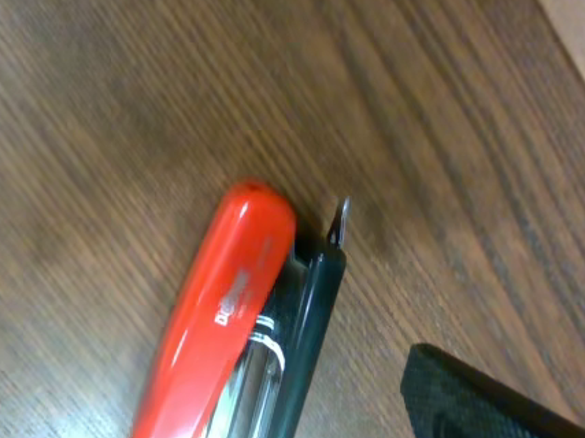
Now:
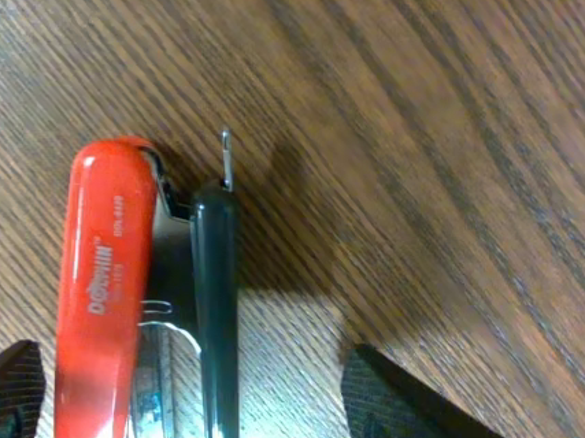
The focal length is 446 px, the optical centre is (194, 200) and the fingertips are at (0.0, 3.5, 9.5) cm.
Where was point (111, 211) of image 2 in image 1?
[258, 246]
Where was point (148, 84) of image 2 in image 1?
[255, 141]
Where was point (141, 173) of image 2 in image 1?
[288, 221]
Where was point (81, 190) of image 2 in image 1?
[234, 225]
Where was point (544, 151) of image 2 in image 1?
[553, 216]
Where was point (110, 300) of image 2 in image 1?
[235, 315]
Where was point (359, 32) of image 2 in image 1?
[426, 116]
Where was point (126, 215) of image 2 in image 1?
[269, 252]
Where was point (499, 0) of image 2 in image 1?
[529, 101]
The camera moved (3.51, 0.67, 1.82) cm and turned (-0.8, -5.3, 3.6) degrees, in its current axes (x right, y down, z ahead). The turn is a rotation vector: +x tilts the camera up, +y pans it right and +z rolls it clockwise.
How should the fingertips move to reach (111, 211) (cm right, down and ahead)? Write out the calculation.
In image 1: (258, 246)
Lens distortion: small
Corrected for the turn = (258, 246) rotated by (0.8, 5.3, -3.6) degrees = (303, 235)
Parallax in x = 303 - 111 = 192 px
Pixels from centre = 303 - 194 = 109 px
Depth = (focal length * move right - pixels from centre * move ahead) / parallax = (446 * 3.51 - 109 * 1.82) / 192 = (1565.46 - 198.38) / 192 = 1367.08 / 192 = 7.1 cm
Right of the camera = (x - centre x) * depth / focal length = (111 - 194) * 7.1 / 446 = -1.3 cm
Down from the camera = (y - centre y) * depth / focal length = (211 - 200) * 7.1 / 446 = 0.2 cm
From the fingertips = (right, down, depth) - fingertips = (-1.3, 0.2, 7.1) - (0.0, 3.5, 9.5) = (-1.3, -3.3, -2.4) cm
Between the fingers? no
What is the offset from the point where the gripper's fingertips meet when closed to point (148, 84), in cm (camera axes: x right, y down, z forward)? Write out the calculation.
In image 1: (255, 141)
Lens distortion: small
Corrected for the turn = (255, 141) rotated by (0.8, 5.3, -3.6) degrees = (294, 129)
Parallax in x = 294 - 148 = 146 px
Pixels from centre = 294 - 194 = 100 px
Depth = (focal length * move right - pixels from centre * move ahead) / parallax = (446 * 3.51 - 100 * 1.82) / 146 = (1565.46 - 182) / 146 = 1383.46 / 146 = 9.5 cm
Right of the camera = (x - centre x) * depth / focal length = (148 - 194) * 9.5 / 446 = -1.0 cm
Down from the camera = (y - centre y) * depth / focal length = (84 - 200) * 9.5 / 446 = -2.5 cm
From the fingertips = (right, down, depth) - fingertips = (-1.0, -2.5, 9.5) - (0.0, 3.5, 9.5) = (-1.0, -6.0, 0.0) cm
Between the fingers? no
